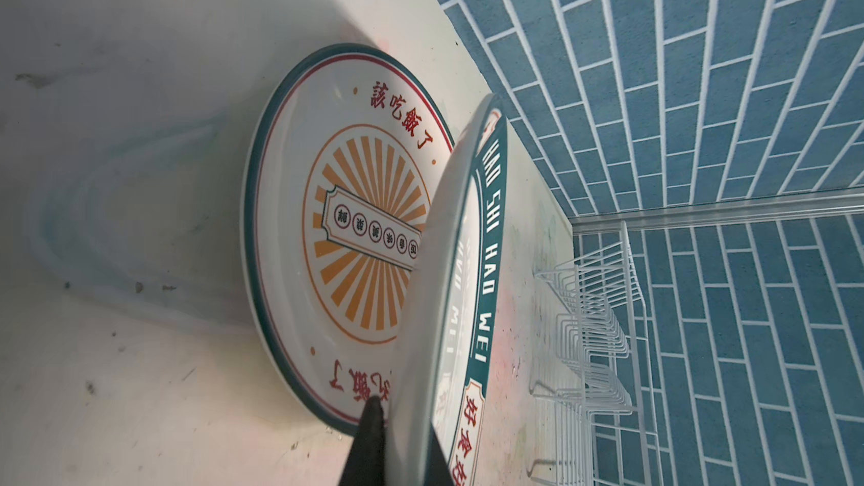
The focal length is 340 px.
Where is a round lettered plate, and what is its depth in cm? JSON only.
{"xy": [352, 143], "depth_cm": 20.6}
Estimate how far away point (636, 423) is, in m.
0.65
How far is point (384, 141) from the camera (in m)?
0.23
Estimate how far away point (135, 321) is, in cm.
11.4
